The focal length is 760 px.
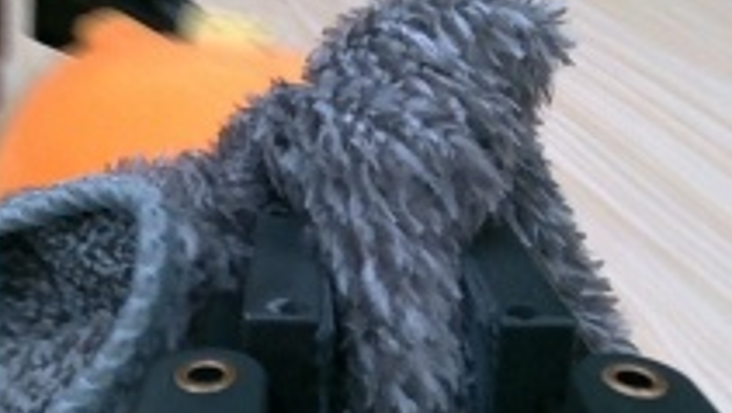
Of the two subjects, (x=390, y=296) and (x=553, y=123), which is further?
(x=553, y=123)

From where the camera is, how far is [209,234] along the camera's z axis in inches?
3.57

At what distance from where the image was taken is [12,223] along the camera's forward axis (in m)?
0.094

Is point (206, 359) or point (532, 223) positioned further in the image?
point (532, 223)

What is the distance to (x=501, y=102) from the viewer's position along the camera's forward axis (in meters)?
0.092

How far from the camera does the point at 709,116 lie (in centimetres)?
33.0

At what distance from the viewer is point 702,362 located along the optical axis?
23.1 cm

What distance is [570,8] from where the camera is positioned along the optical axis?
15.76 inches

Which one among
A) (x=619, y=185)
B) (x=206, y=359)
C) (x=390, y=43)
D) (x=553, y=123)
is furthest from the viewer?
(x=553, y=123)

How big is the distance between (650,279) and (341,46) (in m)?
0.192

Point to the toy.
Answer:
(126,98)

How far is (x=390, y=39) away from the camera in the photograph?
3.68 inches

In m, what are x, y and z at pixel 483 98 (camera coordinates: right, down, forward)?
(0.014, -0.013, 0.090)

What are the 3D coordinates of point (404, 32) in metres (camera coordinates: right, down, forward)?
(0.004, -0.021, 0.093)

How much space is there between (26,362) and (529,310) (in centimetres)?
6.3

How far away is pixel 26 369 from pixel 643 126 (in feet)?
0.930

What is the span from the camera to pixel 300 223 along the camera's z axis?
87 millimetres
